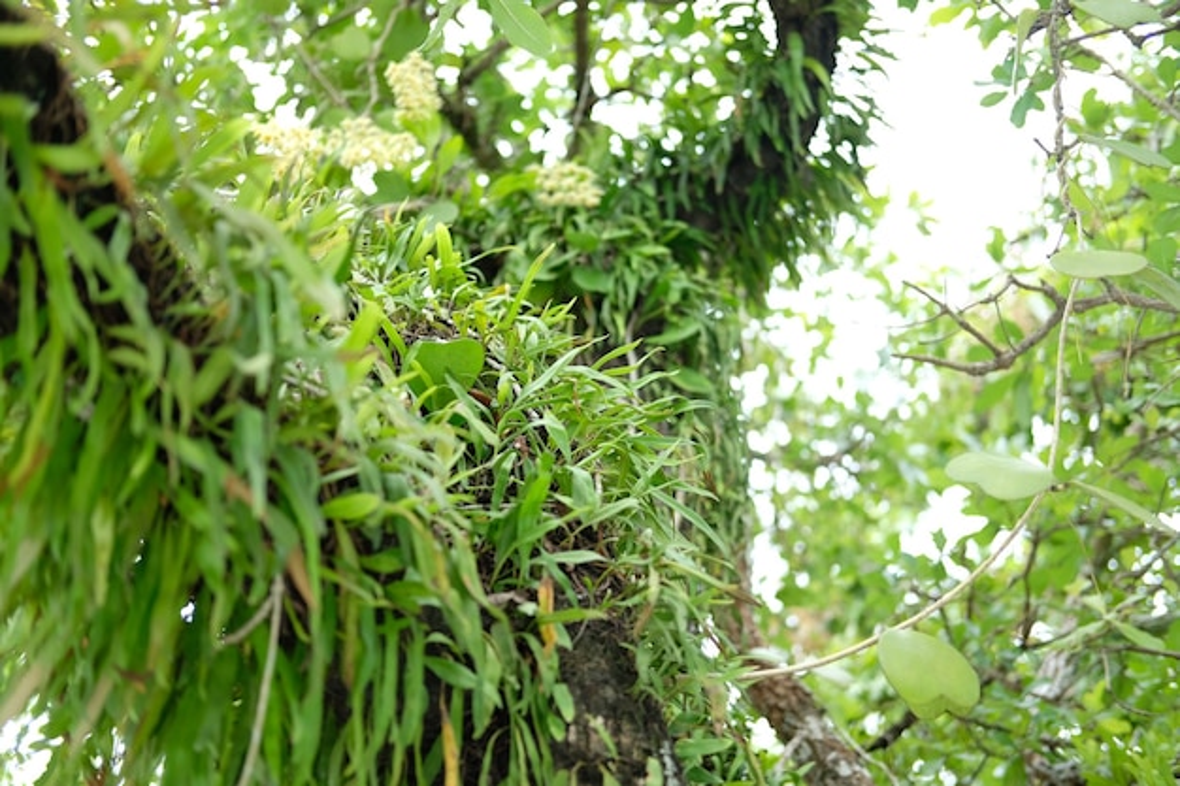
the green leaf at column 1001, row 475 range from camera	1.05 m.
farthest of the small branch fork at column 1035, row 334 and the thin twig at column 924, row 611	The small branch fork.
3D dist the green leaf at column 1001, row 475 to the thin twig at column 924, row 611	0.09 m.
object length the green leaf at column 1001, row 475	0.06 m.
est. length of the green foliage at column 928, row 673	0.07 m.
